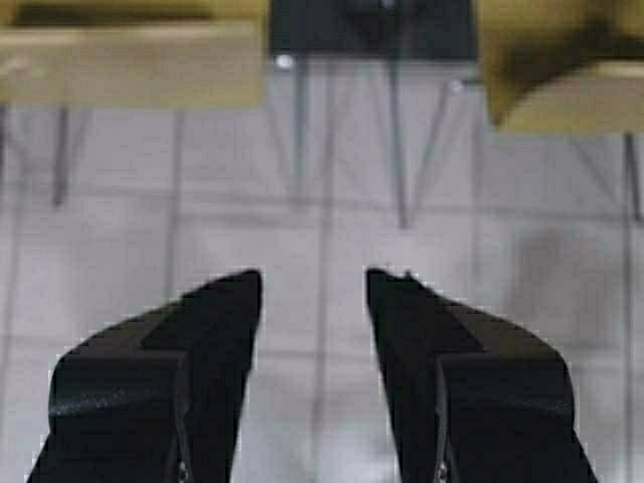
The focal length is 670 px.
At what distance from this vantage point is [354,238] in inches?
47.53

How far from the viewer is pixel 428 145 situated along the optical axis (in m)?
1.222

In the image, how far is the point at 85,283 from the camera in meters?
1.197

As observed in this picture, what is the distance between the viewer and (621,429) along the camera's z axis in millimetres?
1181

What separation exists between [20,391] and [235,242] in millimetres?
466

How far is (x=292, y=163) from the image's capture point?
1.219 m

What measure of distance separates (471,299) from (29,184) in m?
0.831

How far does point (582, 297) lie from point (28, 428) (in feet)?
3.339

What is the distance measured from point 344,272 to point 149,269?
0.353 m

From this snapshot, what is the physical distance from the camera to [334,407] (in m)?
1.182

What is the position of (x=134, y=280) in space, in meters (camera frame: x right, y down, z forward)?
(-0.345, 0.036, 1.199)

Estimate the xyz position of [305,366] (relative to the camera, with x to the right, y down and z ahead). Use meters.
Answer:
(-0.036, 0.191, 1.188)

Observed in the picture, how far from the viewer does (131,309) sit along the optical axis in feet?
3.926

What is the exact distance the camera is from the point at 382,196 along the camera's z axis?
121.4 cm

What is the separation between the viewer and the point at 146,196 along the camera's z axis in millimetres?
1212

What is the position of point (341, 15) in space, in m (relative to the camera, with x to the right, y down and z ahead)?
(0.030, -0.458, 1.240)

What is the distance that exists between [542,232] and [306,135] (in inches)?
18.42

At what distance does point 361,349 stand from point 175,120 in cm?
54.2
